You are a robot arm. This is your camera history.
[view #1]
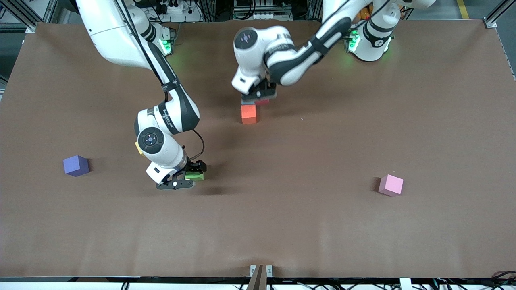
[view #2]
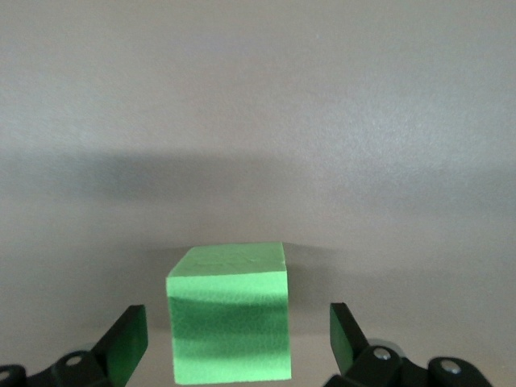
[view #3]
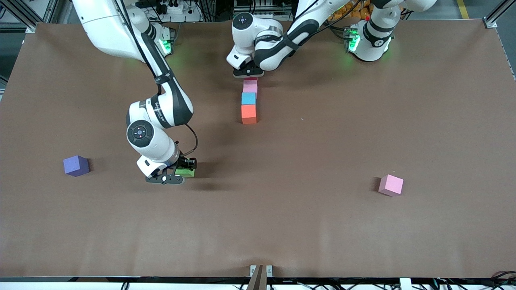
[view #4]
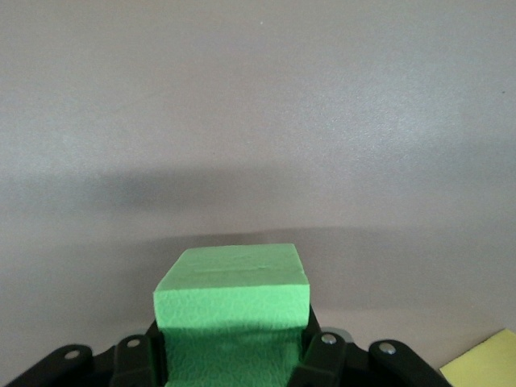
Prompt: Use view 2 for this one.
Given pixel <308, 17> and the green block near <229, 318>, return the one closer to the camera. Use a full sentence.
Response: Checking pixel <308, 17> against the green block near <229, 318>, the one with less depth is the green block near <229, 318>.

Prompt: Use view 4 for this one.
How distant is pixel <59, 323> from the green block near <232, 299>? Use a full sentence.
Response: The 3D distance between the green block near <232, 299> and pixel <59, 323> comes to 200 mm.

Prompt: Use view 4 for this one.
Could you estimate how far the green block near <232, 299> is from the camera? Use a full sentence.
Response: The camera is separated from the green block near <232, 299> by 120 mm.

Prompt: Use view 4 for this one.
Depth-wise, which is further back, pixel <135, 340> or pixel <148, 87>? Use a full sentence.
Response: Of pixel <135, 340> and pixel <148, 87>, the more distant from the viewpoint is pixel <148, 87>.

